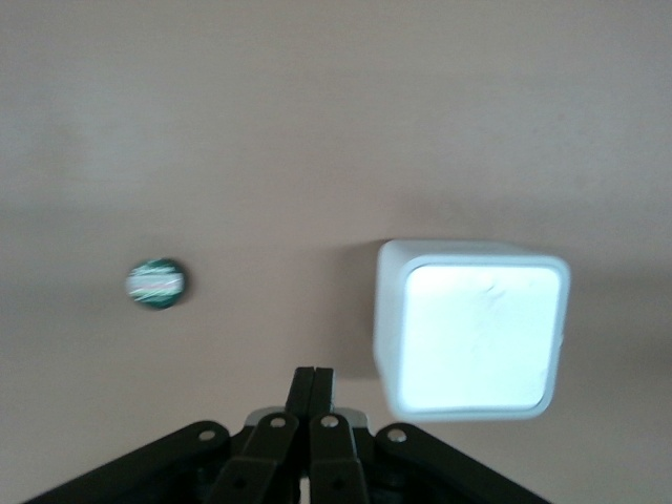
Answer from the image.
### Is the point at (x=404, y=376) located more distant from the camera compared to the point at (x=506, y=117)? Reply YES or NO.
NO.

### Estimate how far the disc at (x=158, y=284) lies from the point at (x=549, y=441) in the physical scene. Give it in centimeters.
50.4 cm

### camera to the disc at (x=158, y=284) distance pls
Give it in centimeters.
Its depth is about 41.2 cm.

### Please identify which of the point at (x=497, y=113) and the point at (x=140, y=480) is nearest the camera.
That would be the point at (x=140, y=480).

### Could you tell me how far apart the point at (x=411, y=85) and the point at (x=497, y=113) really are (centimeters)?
Best guess: 9.6 cm.

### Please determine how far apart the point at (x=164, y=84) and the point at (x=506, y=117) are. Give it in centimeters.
The distance is about 34.8 cm.

